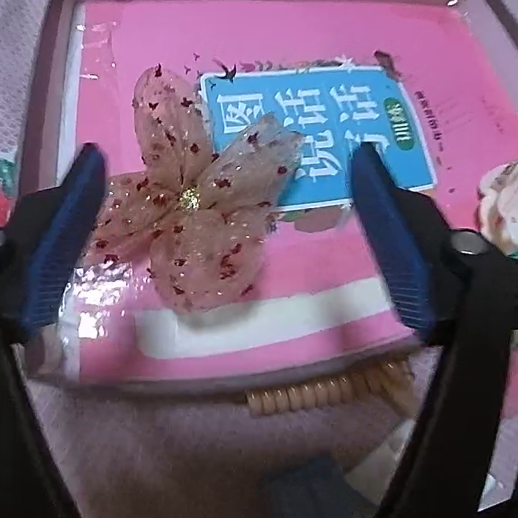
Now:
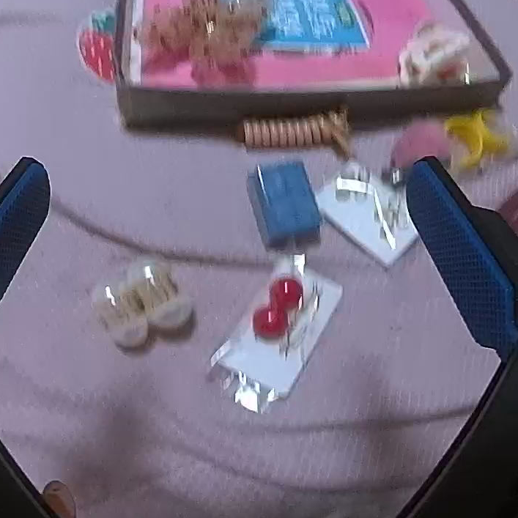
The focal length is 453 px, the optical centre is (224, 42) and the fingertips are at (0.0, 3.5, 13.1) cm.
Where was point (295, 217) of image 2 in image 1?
out of view
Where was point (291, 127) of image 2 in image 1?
[322, 386]
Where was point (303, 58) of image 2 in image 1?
[341, 224]
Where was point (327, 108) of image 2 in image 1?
[379, 358]
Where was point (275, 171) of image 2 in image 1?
[299, 481]
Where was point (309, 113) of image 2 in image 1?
[352, 370]
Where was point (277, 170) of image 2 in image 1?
[301, 480]
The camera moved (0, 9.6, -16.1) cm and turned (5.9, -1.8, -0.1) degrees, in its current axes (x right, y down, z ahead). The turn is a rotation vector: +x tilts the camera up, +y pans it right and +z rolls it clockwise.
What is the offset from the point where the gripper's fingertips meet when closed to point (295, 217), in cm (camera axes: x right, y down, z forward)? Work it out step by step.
Same point in image 1: out of view, so can't triangulate
Estimated depth ≈ 22.6 cm
Right of the camera ≈ 3.8 cm
Down from the camera ≈ 9.3 cm
Offset = (right, down, depth) − fingertips = (3.8, 9.3, 22.6) − (0.0, 3.5, 13.1) = (3.8, 5.8, 9.5) cm
Between the fingers? no
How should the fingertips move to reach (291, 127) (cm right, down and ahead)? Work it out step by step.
Same point in image 1: (322, 386)
Lens distortion: too large to triangulate
Estimated depth ≈ 28.2 cm
Right of the camera ≈ 4.3 cm
Down from the camera ≈ 5.4 cm
Offset = (right, down, depth) − fingertips = (4.3, 5.4, 28.2) − (0.0, 3.5, 13.1) = (4.3, 1.9, 15.1) cm
Between the fingers? no
